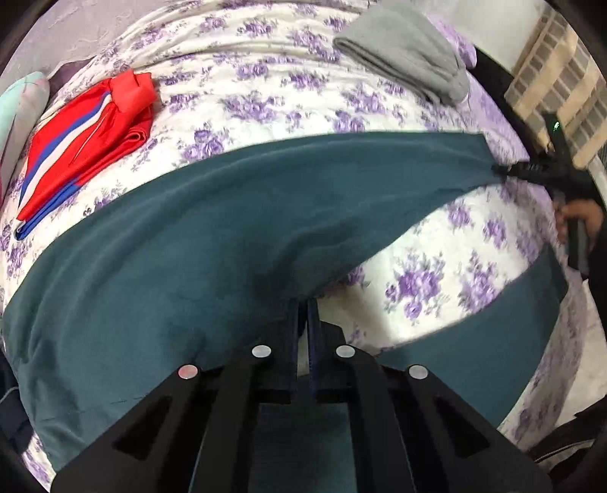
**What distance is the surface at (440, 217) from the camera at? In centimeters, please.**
20.1

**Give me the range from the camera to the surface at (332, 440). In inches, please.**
4.0

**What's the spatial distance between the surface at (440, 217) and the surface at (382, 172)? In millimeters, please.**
76

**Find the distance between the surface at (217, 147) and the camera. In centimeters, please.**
18.8

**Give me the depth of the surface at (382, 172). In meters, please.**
0.192

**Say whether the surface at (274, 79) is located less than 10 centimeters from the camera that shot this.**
No.

